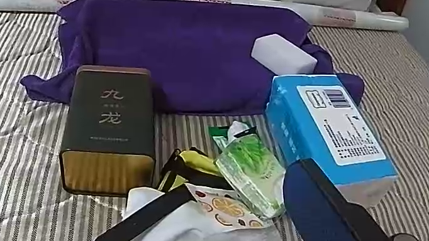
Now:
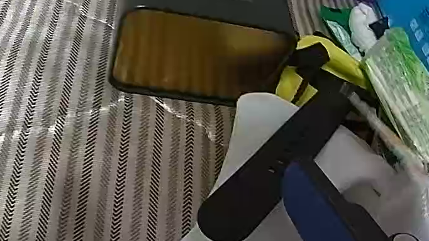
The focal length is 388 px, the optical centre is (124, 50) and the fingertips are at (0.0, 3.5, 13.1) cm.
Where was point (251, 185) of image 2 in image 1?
[119, 233]
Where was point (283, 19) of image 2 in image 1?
[148, 147]
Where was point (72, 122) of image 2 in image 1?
[44, 210]
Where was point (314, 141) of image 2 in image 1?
[166, 210]
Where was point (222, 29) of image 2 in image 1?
[112, 157]
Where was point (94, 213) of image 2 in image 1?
out of view
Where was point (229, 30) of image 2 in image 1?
[115, 157]
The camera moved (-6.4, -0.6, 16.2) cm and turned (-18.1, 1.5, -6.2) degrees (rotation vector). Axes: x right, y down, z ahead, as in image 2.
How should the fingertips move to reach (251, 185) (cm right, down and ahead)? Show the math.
In image 1: (119, 233)
Lens distortion: too large to triangulate
Depth ≈ 12.9 cm
Right of the camera ≈ 4.6 cm
Down from the camera ≈ 4.9 cm
Offset = (right, down, depth) - fingertips = (4.6, 4.9, 12.9) - (0.0, 3.5, 13.1) = (4.6, 1.4, -0.2) cm
Between the fingers? maybe
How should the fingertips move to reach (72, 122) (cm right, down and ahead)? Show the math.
In image 1: (44, 210)
Lens distortion: too large to triangulate
Depth ≈ 18.5 cm
Right of the camera = (x - centre x) × depth / focal length = (72 - 124) × 18.5 / 388 = -2.5 cm
Down from the camera = (y - centre y) × depth / focal length = (122 - 50) × 18.5 / 388 = 3.4 cm
Offset = (right, down, depth) - fingertips = (-2.5, 3.4, 18.5) - (0.0, 3.5, 13.1) = (-2.5, -0.1, 5.4) cm
Between the fingers? no
